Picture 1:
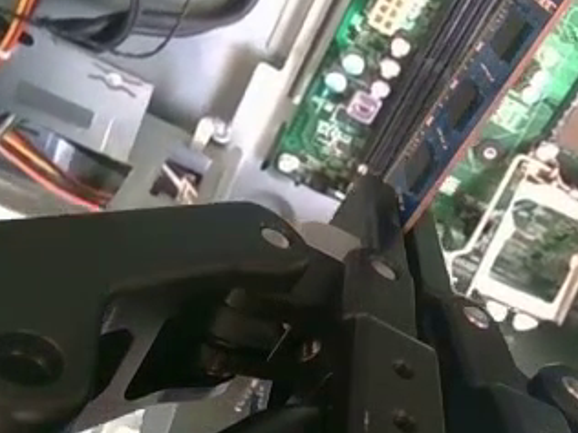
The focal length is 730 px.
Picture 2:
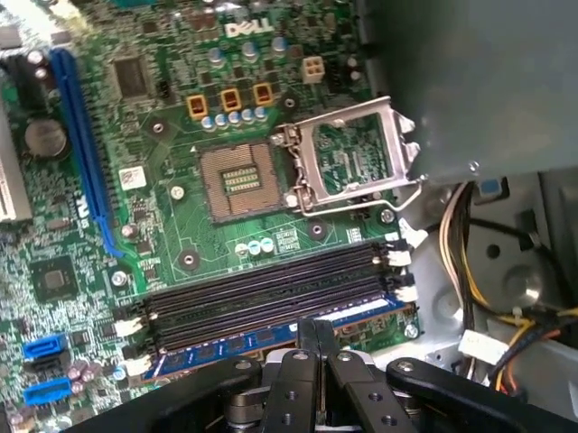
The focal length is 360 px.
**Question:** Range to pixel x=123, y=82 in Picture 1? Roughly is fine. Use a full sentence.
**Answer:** Measured from the camera, pixel x=123, y=82 in Picture 1 is 25cm away.

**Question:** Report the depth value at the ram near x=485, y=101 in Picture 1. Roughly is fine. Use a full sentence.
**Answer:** Seen from the camera, the ram near x=485, y=101 in Picture 1 lies at a depth of 14cm.

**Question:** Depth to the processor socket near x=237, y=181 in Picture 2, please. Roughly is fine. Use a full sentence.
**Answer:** Seen from the camera, the processor socket near x=237, y=181 in Picture 2 lies at a depth of 20cm.

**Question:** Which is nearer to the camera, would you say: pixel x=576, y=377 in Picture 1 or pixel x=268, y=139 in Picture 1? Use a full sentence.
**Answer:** Between pixel x=268, y=139 in Picture 1 and pixel x=576, y=377 in Picture 1, the nearer to the camera turns out to be pixel x=576, y=377 in Picture 1.

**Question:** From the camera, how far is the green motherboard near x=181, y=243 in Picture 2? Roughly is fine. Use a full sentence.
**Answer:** Along the camera's viewing axis, the green motherboard near x=181, y=243 in Picture 2 is 20cm out.

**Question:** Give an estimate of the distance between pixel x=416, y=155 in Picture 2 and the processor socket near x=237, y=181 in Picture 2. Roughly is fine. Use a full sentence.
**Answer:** The segment joining pixel x=416, y=155 in Picture 2 and the processor socket near x=237, y=181 in Picture 2 has a length of 10cm.

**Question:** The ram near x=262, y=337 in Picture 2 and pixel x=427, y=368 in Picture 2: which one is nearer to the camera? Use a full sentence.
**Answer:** Between the ram near x=262, y=337 in Picture 2 and pixel x=427, y=368 in Picture 2, the lens is nearest to pixel x=427, y=368 in Picture 2.

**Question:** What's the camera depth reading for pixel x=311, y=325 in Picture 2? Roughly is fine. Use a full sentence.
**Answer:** The camera is separated from pixel x=311, y=325 in Picture 2 by 15cm.

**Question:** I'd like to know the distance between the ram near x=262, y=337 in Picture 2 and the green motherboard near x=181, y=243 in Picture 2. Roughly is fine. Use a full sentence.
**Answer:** As the crow flies, the ram near x=262, y=337 in Picture 2 to the green motherboard near x=181, y=243 in Picture 2 is 7cm.

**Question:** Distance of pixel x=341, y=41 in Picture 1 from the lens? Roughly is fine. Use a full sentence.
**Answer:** Along the camera's viewing axis, pixel x=341, y=41 in Picture 1 is 28cm out.

